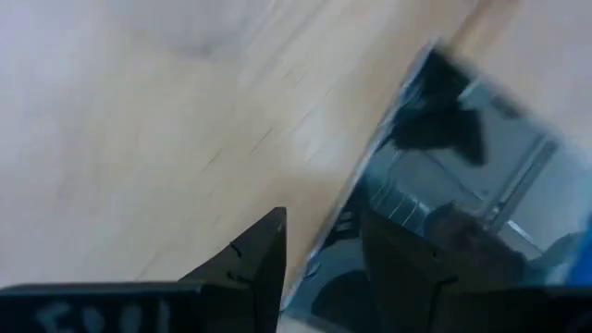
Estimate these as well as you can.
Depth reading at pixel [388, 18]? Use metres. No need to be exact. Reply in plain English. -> From the viewpoint of this photo, pixel [388, 18] is 0.13 m away.
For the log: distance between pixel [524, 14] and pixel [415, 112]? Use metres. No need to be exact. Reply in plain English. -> Pixel [524, 14] and pixel [415, 112] are 0.07 m apart.
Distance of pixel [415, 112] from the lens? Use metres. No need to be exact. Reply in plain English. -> Seen from the camera, pixel [415, 112] lies at a depth of 0.13 m.
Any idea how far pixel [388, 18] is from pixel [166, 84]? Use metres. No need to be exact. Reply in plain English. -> The actual distance between pixel [388, 18] and pixel [166, 84] is close to 0.10 m.
